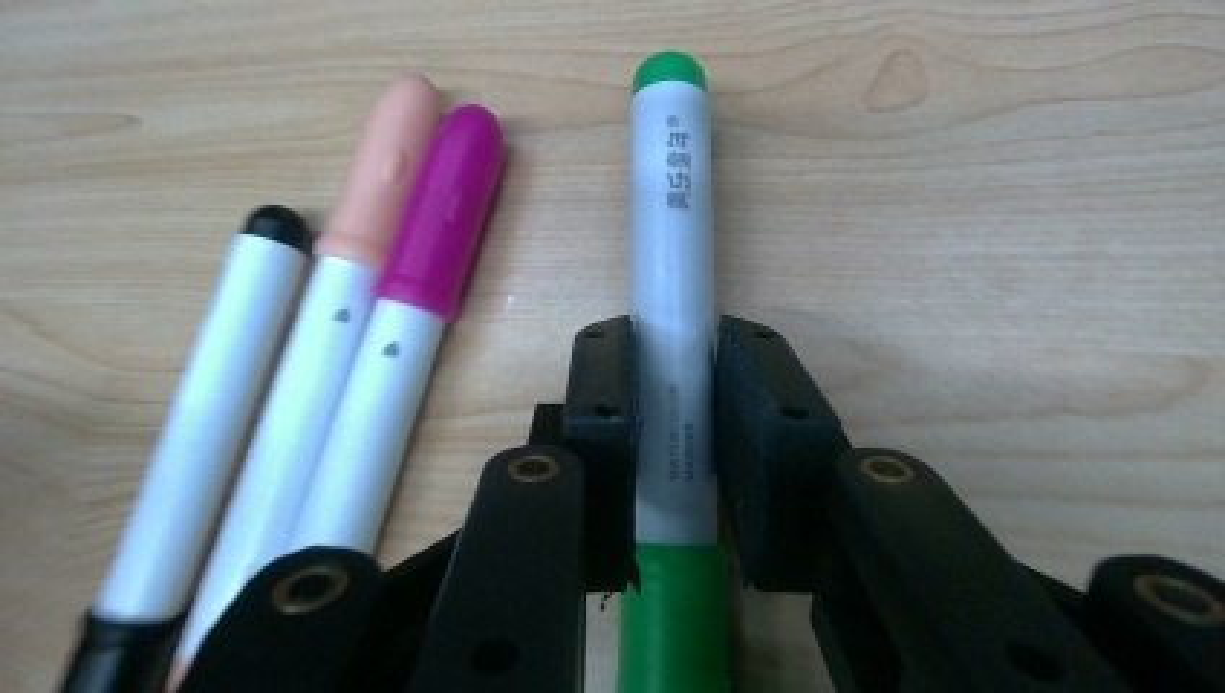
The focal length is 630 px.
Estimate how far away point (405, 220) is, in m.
0.128
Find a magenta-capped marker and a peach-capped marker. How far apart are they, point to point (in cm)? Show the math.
Magenta-capped marker: at (426, 267), depth ≈ 12.4 cm
Peach-capped marker: at (353, 241), depth ≈ 13.0 cm
Gap in the image plane ≈ 1.8 cm
Depth gap = 13.0 - 12.4 = 0.6 cm
Straight-line distance = √(gap in the image plane² + depth gap²) = √(1.8² + 0.6²) = 1.9 cm
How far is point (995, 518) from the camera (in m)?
0.103
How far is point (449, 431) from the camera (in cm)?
13.0
